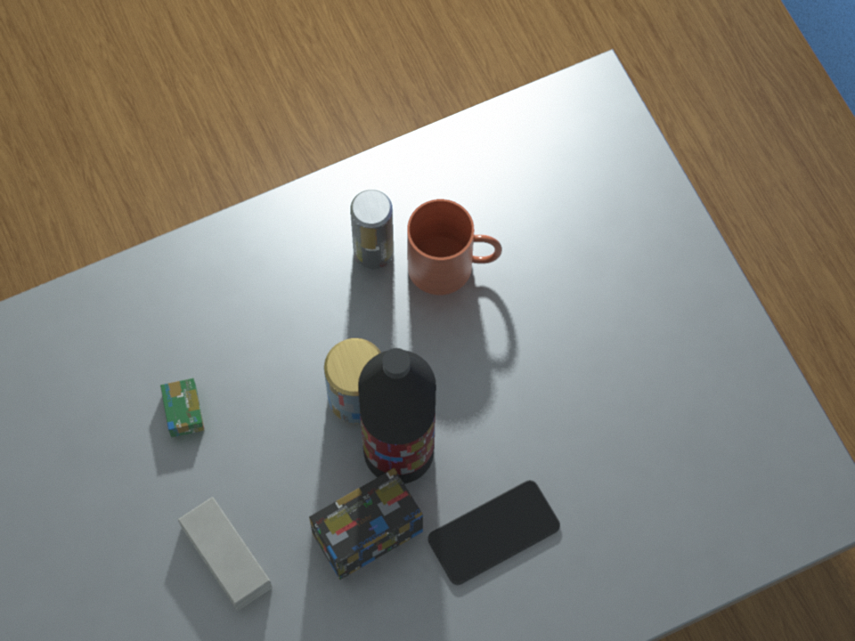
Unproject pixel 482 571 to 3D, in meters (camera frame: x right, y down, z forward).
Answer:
(0.066, 0.302, 2.162)

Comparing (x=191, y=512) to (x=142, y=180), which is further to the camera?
(x=142, y=180)

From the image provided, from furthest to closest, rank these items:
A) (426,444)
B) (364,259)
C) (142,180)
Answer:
(142,180), (364,259), (426,444)

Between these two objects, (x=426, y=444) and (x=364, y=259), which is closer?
(x=426, y=444)

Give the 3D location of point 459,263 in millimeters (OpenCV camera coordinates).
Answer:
(39, -71, 2231)

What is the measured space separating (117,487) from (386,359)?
1.511 feet

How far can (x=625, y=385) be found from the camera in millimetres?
2261

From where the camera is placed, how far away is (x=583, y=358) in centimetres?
227.5

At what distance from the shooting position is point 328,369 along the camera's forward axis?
2.150 metres

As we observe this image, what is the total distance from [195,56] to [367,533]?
133.5 centimetres

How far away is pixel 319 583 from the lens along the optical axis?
216.2 centimetres

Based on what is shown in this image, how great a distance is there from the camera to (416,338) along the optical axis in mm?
2284

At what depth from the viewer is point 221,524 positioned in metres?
2.152

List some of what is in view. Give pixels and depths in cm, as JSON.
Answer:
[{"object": "can", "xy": [346, 376], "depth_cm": 214.6}, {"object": "mug", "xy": [443, 239], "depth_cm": 233.2}]

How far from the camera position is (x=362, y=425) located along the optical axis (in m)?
2.083

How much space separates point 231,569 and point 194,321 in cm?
34.0

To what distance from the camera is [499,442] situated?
7.321 ft

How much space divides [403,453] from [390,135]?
1.130 m
